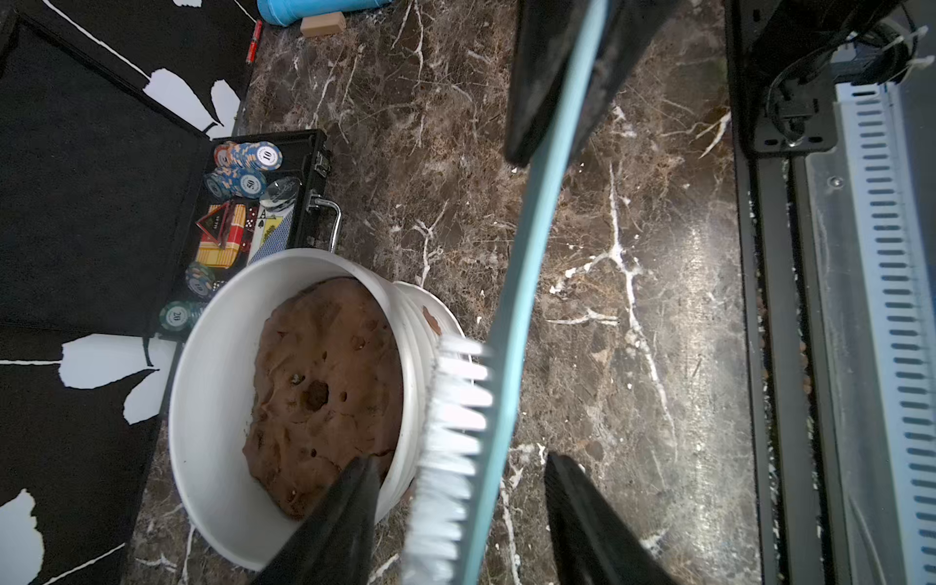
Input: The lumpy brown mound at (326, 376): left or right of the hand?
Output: left
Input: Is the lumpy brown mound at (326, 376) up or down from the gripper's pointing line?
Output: down
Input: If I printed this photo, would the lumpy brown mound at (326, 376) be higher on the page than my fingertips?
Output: yes
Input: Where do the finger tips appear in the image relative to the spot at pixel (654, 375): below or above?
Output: below
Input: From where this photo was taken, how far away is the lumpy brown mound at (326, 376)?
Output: 0.278 m
